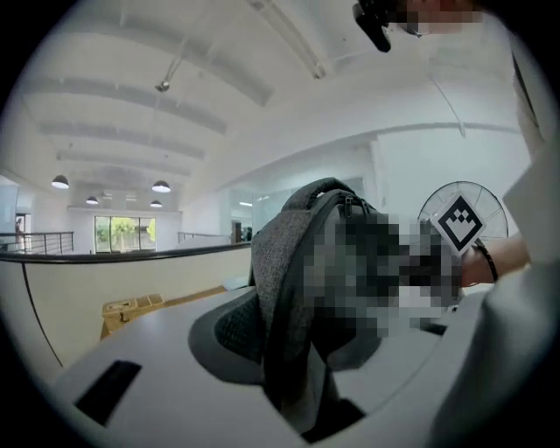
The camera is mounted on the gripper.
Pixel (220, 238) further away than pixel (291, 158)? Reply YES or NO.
YES
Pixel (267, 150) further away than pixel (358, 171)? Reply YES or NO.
NO
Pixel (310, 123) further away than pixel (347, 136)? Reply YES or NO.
YES
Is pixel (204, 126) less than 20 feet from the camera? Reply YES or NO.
YES
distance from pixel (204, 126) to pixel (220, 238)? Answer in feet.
8.8
